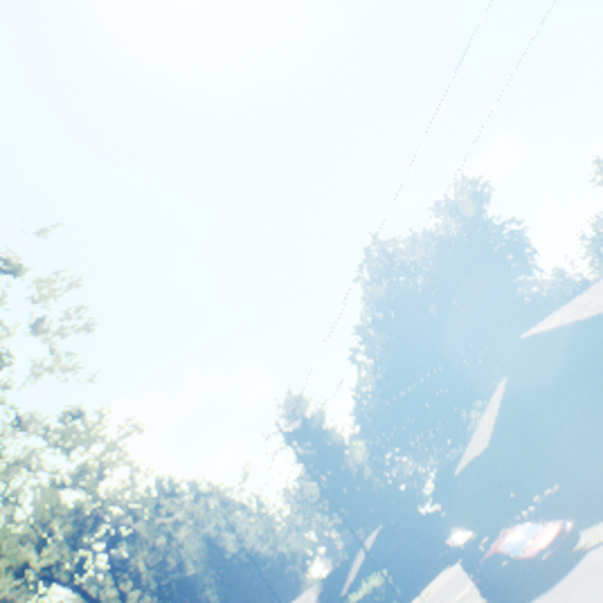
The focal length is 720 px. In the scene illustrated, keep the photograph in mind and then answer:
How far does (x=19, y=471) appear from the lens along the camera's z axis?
26.2m

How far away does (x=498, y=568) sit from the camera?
23.3m

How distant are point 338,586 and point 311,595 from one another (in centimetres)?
345

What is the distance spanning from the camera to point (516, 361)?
1122 inches

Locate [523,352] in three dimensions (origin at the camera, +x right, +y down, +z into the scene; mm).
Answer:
(9323, 2050, 28700)

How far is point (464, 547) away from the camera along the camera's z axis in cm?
5281

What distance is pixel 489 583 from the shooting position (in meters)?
24.0

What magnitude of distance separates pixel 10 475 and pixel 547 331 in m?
18.8

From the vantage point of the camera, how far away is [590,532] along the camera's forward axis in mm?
22441

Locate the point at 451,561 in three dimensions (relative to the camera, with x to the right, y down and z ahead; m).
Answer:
(12.00, 19.70, 55.54)

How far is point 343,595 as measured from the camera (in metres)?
58.3

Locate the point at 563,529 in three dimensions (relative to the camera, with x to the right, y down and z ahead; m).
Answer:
(8.27, 7.03, 21.72)

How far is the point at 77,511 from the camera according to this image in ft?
184

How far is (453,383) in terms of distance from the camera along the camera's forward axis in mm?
78451
